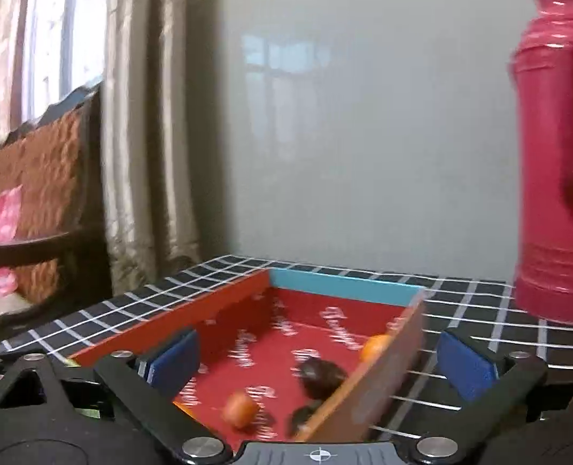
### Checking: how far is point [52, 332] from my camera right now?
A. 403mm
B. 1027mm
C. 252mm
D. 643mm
A.

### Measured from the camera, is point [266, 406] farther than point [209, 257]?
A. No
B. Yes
A.

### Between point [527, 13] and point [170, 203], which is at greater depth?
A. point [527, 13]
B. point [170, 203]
B.

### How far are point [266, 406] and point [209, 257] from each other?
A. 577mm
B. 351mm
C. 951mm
A.

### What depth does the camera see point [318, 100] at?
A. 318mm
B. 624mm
B.

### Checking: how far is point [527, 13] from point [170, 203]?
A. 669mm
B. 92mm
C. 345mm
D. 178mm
A.

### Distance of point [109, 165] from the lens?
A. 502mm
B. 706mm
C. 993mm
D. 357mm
B.

